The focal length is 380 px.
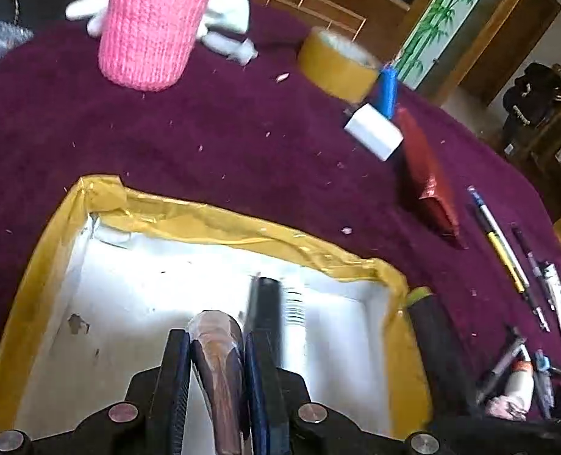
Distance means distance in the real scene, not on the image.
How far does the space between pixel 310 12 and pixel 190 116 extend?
886mm

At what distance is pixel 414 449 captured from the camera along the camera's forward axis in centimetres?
6.7

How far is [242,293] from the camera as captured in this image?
19.5cm

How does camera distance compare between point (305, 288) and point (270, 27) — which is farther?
point (270, 27)

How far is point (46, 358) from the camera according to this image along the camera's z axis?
131 millimetres

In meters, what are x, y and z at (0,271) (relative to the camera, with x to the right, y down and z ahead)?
(-0.136, 0.021, 0.145)

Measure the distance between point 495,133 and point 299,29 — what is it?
337.2 cm

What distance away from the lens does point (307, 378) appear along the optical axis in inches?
7.00

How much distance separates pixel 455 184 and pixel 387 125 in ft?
0.469

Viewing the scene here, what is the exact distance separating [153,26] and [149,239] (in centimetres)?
16.5

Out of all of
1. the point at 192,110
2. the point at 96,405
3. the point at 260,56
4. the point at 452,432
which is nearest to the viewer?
the point at 452,432

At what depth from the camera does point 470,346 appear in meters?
0.279

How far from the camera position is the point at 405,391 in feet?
0.583

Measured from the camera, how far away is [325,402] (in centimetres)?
17.4

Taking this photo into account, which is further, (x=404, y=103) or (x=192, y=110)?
(x=404, y=103)

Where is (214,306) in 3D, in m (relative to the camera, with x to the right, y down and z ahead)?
(-0.034, 0.041, 0.188)

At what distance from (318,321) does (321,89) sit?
1.010ft

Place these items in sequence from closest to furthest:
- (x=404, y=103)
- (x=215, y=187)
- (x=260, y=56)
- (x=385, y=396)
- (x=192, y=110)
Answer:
(x=385, y=396) → (x=215, y=187) → (x=192, y=110) → (x=260, y=56) → (x=404, y=103)

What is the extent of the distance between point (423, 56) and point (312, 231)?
1229 mm

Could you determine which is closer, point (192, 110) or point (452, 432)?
point (452, 432)

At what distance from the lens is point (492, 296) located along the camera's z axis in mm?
342

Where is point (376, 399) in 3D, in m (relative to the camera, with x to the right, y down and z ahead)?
(0.056, 0.093, 0.186)

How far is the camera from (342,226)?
0.933ft
